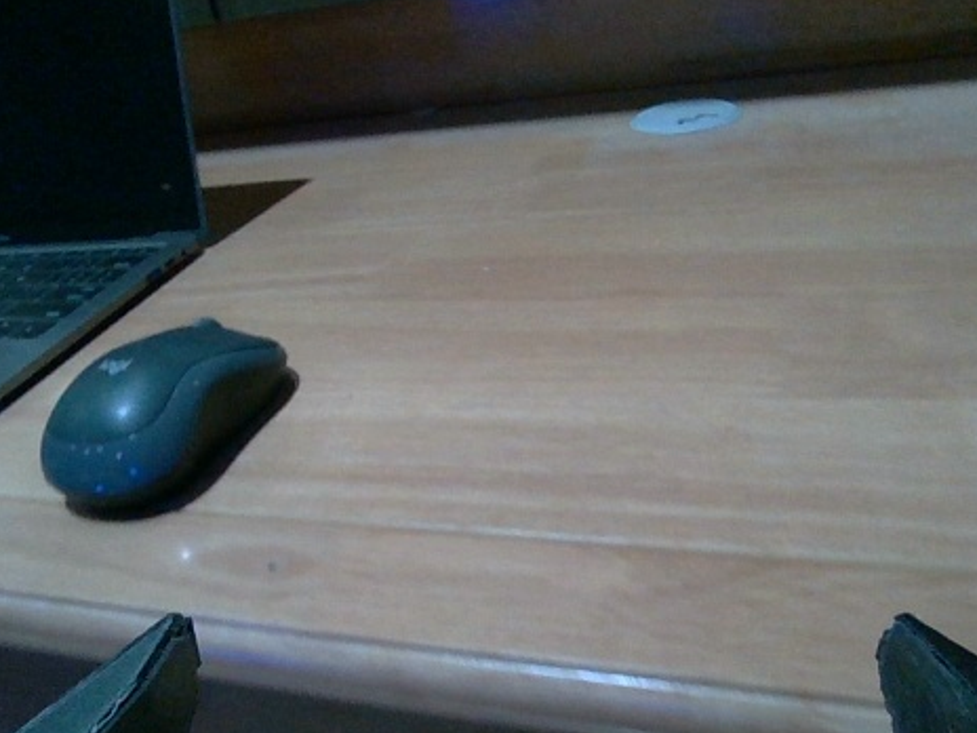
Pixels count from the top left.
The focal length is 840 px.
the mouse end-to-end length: 9 cm
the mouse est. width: 5 cm
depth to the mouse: 26 cm
